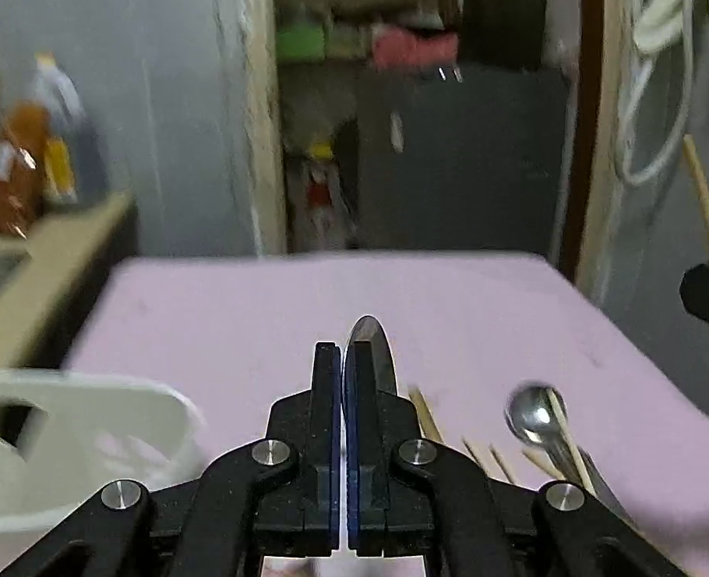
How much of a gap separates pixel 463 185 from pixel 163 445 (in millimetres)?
1193

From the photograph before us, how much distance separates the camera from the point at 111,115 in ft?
2.20

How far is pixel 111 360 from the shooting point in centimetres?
35.5

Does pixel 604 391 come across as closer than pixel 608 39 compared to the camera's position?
Yes

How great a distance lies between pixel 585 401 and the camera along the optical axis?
1.036 ft

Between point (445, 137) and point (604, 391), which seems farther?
point (445, 137)

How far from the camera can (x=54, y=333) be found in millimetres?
423

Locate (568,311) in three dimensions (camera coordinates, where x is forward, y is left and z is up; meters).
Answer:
(0.421, -0.202, -0.025)

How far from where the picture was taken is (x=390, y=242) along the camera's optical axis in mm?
1452

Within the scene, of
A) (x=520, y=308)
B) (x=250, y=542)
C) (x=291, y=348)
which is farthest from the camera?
(x=520, y=308)

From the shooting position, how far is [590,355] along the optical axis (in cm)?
36.1

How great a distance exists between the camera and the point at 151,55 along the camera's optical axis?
0.64m

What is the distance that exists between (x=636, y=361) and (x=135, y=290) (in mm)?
467

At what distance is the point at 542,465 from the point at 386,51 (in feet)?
5.64

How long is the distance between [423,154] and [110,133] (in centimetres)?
77.4

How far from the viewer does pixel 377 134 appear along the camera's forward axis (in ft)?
4.56

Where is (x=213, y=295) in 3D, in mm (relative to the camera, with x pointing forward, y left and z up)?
(440, 133, -8)

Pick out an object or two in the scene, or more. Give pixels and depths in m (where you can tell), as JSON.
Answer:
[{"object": "pink table", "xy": [256, 309], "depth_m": 0.421}, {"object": "hose", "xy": [688, 41], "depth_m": 0.611}, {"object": "metal spoon", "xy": [370, 331]}, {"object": "white utensil holder", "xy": [7, 458], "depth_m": 0.175}]
